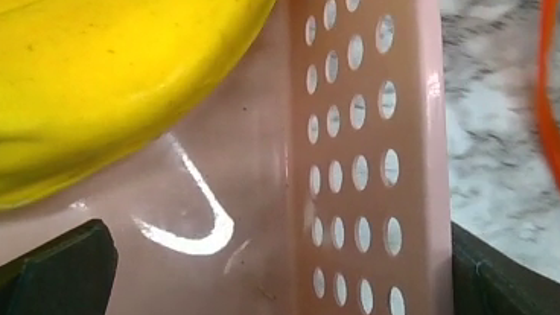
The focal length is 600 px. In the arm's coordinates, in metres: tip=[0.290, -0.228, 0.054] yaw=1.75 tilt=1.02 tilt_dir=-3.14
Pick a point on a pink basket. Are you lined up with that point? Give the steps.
Pink basket: at (279, 309)
Spot straight below the gripper: (234, 231)
Error right in the picture ~ 0.015 m
Error up in the picture ~ -0.025 m
Picture right, in the arm's axes = (cos(yaw), sin(yaw)) = (cos(1.75), sin(1.75)) = (-0.178, 0.984)
Picture up, in the arm's axes = (-sin(yaw), cos(yaw)) = (-0.984, -0.178)
Move = error right * picture right + error up * picture up = 0.015 * (-0.178, 0.984) + (-0.025) * (-0.984, -0.178) = (0.022, 0.019) m
New position = tip + move = (0.290, -0.228) + (0.022, 0.019) = (0.312, -0.209) m
Distance to move = sqrt(0.022**2 + 0.019**2) = 0.029 m
Lined up (within 0.02 m)? 0.029 >= 0.02, so no
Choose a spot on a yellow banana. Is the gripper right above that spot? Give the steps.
Yellow banana: at (107, 72)
Spot straight below the gripper: (234, 231)
Error right in the picture ~ -0.038 m
Error up in the picture ~ 0.035 m
Picture right, in the arm's axes = (cos(yaw), sin(yaw)) = (cos(1.75), sin(1.75)) = (-0.178, 0.984)
Picture up, in the arm's axes = (-sin(yaw), cos(yaw)) = (-0.984, -0.178)
Move = error right * picture right + error up * picture up = -0.038 * (-0.178, 0.984) + 0.035 * (-0.984, -0.178) = (-0.028, -0.044) m
New position = tip + move = (0.290, -0.228) + (-0.028, -0.044) = (0.262, -0.272) m
Distance to move = sqrt((-0.028)**2 + (-0.044)**2) = 0.052 m
Lined up (within 0.02 m)? 0.052 >= 0.02, so no
